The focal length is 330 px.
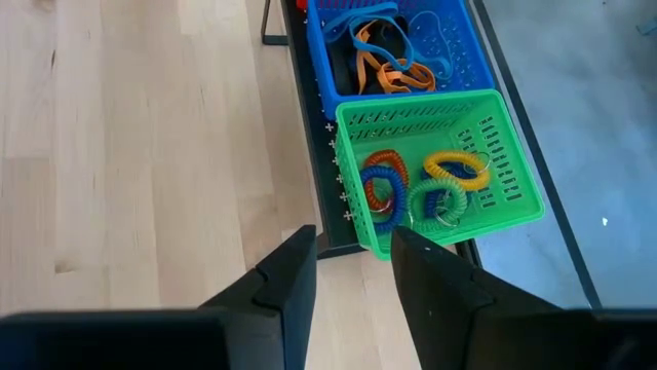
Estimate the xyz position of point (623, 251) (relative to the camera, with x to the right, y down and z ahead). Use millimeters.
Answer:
(1510, 348, 1686)

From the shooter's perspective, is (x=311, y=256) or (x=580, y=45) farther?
(x=580, y=45)

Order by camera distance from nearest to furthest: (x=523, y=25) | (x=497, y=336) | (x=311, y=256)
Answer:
1. (x=497, y=336)
2. (x=311, y=256)
3. (x=523, y=25)

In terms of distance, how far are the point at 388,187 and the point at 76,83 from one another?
389 millimetres

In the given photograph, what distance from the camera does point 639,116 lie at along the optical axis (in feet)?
6.717

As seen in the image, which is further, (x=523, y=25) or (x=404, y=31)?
(x=523, y=25)

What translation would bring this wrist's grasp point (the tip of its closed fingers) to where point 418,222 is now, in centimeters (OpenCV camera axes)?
(6.6, 1.5, 17.1)

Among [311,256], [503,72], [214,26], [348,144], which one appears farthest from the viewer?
[503,72]

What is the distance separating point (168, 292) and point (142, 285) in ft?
0.093

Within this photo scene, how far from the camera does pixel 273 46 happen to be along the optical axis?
48.6cm

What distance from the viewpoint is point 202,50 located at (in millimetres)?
453

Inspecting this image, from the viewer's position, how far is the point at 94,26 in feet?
1.383

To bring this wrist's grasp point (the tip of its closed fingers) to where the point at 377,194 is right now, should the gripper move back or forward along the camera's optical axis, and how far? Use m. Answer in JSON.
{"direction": "forward", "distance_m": 0.172}

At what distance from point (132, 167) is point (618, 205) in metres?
2.270

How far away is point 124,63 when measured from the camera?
0.418 meters

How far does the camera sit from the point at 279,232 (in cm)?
41.2

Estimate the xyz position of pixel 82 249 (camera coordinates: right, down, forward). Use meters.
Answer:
(-0.258, 0.070, 0.349)

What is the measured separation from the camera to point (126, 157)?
15.24 inches

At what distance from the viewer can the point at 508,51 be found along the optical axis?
189.8 cm

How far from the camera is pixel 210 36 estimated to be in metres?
0.463

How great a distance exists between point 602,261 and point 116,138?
2.071m

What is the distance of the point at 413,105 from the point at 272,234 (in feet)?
0.769

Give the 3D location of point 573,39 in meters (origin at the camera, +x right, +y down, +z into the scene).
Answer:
(1.563, -0.910, 2.100)

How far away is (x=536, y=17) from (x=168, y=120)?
2431 mm

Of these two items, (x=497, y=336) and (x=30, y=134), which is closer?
(x=497, y=336)

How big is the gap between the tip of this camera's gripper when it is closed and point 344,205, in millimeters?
172

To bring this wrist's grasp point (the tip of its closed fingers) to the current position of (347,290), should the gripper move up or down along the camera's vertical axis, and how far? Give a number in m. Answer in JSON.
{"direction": "down", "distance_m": 0.115}
